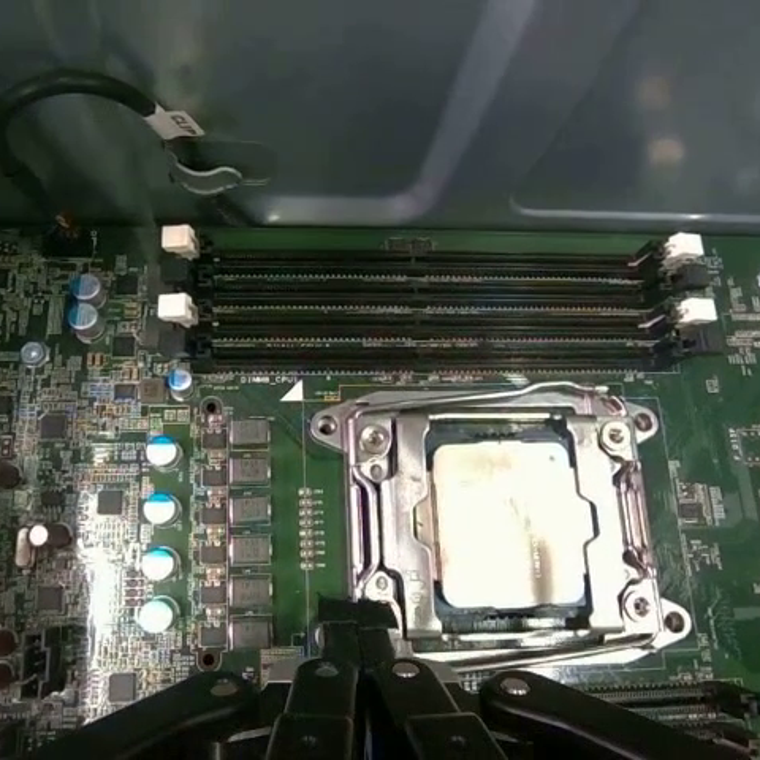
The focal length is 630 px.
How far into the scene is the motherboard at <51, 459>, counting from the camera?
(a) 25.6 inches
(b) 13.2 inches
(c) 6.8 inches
(c) 6.8 inches
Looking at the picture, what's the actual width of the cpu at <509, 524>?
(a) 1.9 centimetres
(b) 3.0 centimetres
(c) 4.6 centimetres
(c) 4.6 centimetres
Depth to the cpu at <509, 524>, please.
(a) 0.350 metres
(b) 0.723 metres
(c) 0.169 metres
(c) 0.169 metres
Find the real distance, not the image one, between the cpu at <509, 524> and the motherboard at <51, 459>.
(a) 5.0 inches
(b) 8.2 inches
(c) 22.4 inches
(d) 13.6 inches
(a) 5.0 inches
